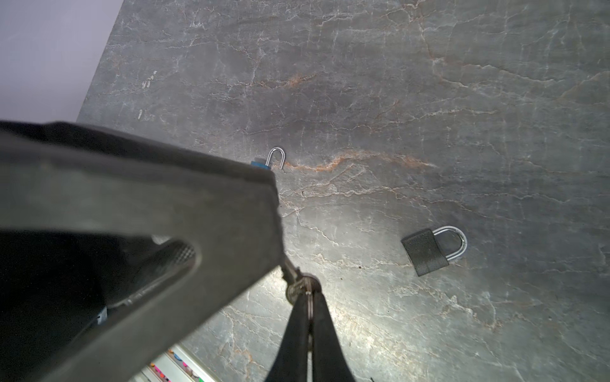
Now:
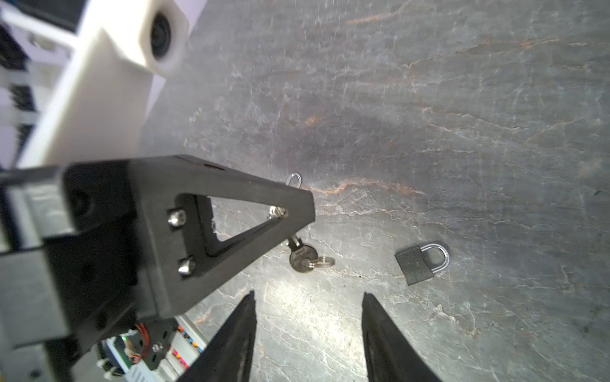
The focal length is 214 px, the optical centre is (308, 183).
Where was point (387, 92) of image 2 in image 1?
[388, 41]
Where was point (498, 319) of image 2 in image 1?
[523, 309]
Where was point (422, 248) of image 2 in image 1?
[435, 232]
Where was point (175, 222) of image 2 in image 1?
moved
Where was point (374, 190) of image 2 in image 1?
[374, 165]
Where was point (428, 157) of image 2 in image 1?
[439, 121]
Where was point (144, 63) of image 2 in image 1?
moved
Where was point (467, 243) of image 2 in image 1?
[487, 223]
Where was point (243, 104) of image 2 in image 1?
[208, 63]
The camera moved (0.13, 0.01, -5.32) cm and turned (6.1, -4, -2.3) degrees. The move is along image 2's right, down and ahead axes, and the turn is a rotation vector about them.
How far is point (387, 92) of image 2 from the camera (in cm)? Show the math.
Match in image 1: (388, 41)
Lens distortion: small, but non-square pixels can throw off triangulation
Depth by eye ≈ 29.8 cm
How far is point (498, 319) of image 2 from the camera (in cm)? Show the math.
Match in image 1: (523, 309)
Lens distortion: small, but non-square pixels can throw off triangulation
Depth by eye ≈ 20.4 cm
